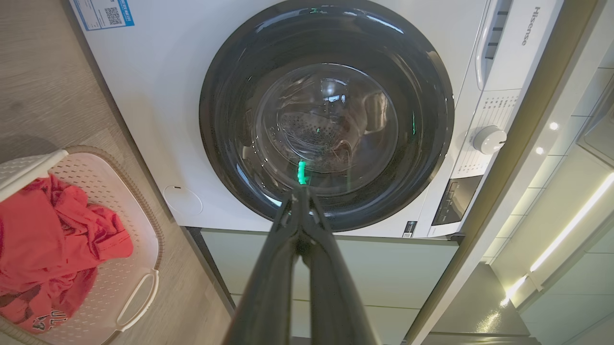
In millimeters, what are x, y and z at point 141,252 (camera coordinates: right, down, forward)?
(-333, 176, 467)

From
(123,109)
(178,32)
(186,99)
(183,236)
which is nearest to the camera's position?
(178,32)

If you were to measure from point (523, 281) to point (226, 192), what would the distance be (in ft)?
5.399

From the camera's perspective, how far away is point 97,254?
1.348ft

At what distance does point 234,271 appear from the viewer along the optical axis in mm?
865

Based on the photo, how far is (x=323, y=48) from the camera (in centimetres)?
38.2

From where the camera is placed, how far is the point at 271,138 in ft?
1.663

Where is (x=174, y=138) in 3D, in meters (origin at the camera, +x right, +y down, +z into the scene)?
(-0.295, -0.061, 0.523)

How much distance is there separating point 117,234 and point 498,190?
2.551 ft

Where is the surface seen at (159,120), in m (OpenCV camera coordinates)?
(-0.316, -0.096, 0.504)

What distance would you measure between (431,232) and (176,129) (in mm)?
656

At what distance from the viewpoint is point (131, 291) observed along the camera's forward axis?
423mm

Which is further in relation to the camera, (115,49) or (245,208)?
(245,208)

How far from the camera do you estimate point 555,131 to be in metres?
0.373

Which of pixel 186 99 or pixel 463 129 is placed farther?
pixel 186 99

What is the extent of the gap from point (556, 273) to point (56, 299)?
176.4 centimetres

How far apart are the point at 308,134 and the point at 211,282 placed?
845 mm

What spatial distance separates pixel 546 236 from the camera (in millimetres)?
1090

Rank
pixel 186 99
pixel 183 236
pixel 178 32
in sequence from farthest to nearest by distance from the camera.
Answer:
pixel 183 236
pixel 186 99
pixel 178 32

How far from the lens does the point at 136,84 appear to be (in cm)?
46.3

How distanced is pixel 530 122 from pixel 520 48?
0.453ft

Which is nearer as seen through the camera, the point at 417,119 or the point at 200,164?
the point at 417,119

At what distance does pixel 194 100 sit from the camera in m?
0.462
